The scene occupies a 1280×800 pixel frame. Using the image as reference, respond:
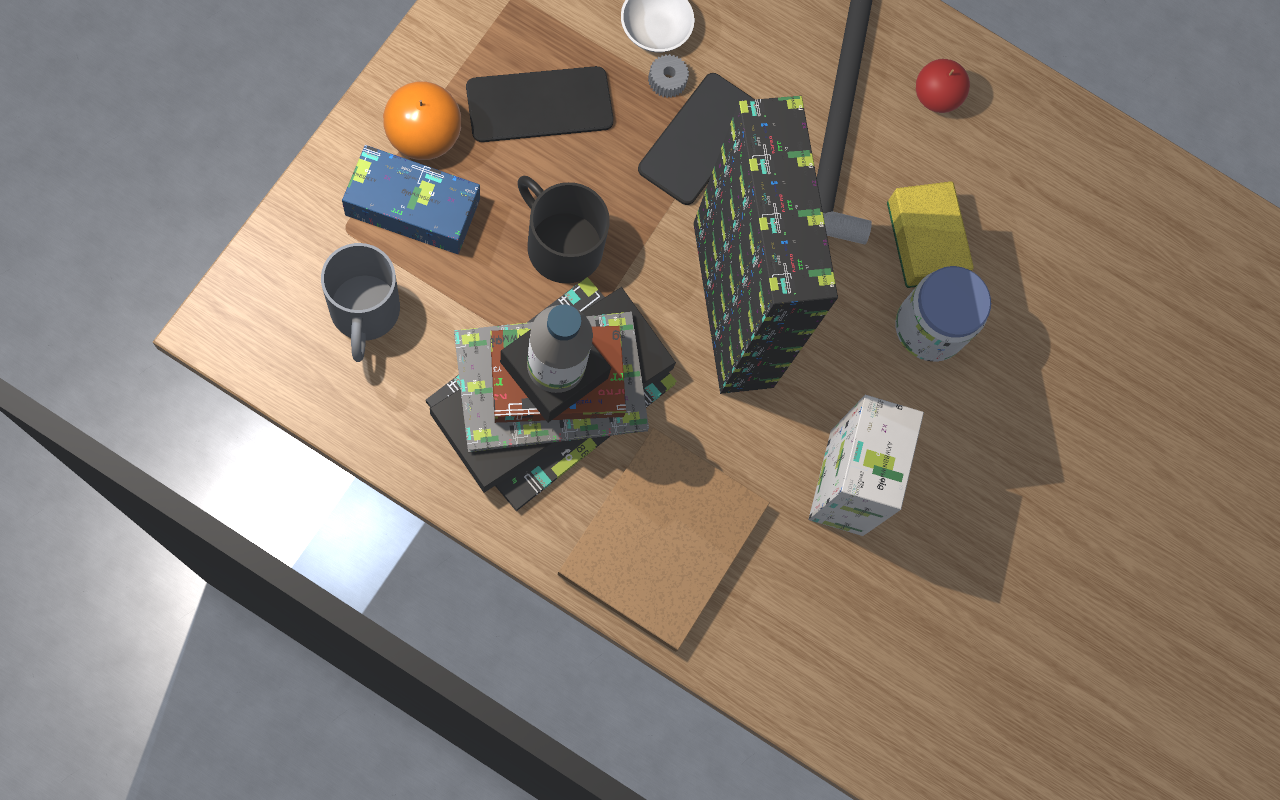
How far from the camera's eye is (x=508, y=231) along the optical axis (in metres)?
1.657

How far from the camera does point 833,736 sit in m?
1.555

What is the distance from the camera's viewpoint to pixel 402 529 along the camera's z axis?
2486 millimetres

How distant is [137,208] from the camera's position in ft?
8.456

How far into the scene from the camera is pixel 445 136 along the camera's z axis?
161.5cm

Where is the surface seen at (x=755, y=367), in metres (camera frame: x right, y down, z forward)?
(0.117, -0.033, 1.547)

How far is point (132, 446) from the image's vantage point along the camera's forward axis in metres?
2.475

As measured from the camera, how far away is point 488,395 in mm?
1555

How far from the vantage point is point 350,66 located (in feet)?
8.804

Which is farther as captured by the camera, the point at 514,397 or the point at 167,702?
the point at 167,702

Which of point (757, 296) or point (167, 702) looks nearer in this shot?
point (757, 296)

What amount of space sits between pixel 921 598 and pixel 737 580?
195 mm

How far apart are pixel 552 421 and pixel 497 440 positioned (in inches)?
2.32

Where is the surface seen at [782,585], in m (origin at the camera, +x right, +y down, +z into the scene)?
(0.148, 0.192, 1.589)

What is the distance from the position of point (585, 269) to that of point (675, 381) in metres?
0.152

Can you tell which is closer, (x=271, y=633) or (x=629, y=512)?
(x=629, y=512)

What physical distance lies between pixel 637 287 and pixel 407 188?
0.266 metres
